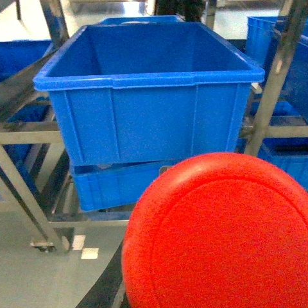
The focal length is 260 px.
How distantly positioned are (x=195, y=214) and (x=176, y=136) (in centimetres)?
39.9

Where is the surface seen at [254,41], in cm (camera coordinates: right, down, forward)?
(42.3, -47.5, 107.6)

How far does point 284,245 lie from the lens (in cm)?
6.5

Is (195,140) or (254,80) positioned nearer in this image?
(254,80)

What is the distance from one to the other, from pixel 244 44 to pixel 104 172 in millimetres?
877

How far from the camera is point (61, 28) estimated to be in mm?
1145

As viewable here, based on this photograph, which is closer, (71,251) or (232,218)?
(232,218)

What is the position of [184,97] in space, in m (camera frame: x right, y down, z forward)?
(0.049, -0.090, 0.411)

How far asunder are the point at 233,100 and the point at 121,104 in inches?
7.29

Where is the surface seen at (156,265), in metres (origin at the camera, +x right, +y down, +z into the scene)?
(0.001, 0.029, 0.066)

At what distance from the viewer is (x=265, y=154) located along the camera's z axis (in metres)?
0.92

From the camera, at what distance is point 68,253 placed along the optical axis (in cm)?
112.1

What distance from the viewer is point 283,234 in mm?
65

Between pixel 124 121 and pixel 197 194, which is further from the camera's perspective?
pixel 124 121

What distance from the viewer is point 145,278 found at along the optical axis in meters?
0.07

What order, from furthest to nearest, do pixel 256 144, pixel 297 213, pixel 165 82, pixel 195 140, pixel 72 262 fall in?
1. pixel 72 262
2. pixel 256 144
3. pixel 195 140
4. pixel 165 82
5. pixel 297 213

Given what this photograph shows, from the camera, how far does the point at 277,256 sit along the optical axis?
65 millimetres

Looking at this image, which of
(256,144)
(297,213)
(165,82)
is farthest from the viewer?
(256,144)

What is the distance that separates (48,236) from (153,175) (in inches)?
18.16

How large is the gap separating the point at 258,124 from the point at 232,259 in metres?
0.59

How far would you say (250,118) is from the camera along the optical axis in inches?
24.65

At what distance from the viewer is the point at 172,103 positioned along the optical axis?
417mm

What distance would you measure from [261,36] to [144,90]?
2.723 feet
